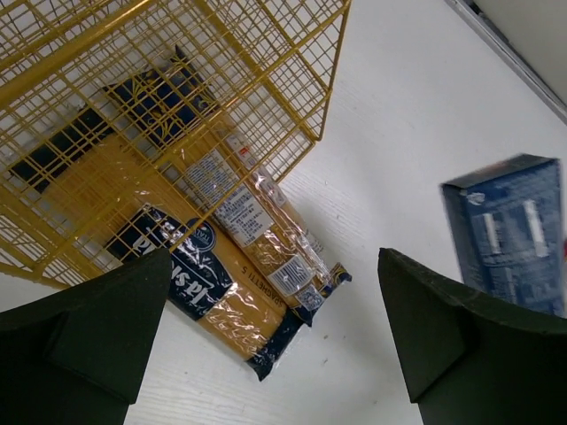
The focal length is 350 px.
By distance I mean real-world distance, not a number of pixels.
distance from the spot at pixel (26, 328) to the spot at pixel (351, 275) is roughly 33 cm
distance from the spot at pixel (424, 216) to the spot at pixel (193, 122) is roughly 32 cm
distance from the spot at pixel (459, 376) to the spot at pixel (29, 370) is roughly 9 cm
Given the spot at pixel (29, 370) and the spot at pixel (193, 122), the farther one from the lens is the spot at pixel (193, 122).
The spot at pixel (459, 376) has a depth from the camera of 8 cm.
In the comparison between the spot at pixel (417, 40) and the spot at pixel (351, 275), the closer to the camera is the spot at pixel (351, 275).
